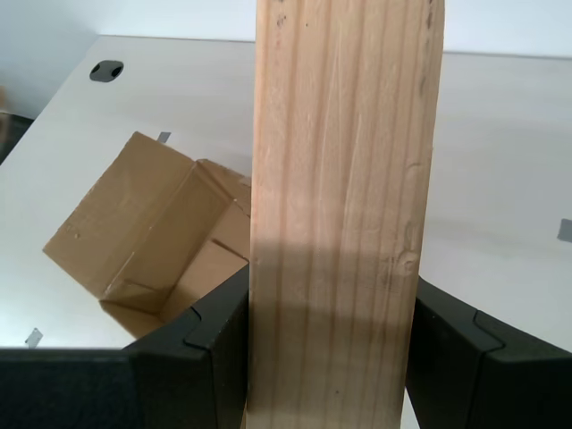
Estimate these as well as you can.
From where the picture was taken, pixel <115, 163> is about 35.8 centimetres away.
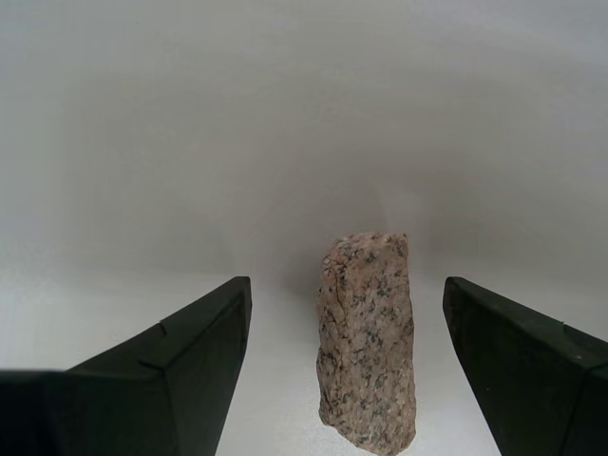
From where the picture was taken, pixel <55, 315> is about 12.6 centimetres away.
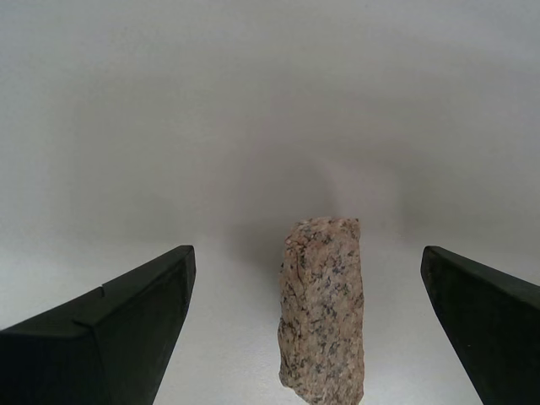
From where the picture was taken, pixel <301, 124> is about 12.7 centimetres away.
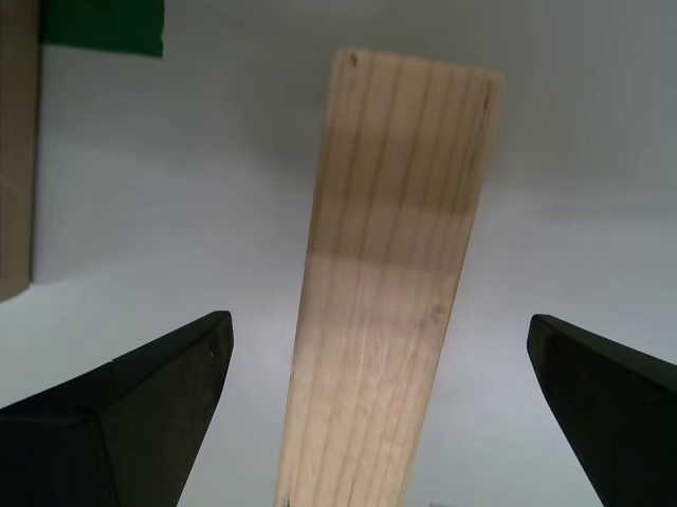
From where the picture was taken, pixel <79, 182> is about 16.8 centimetres away.
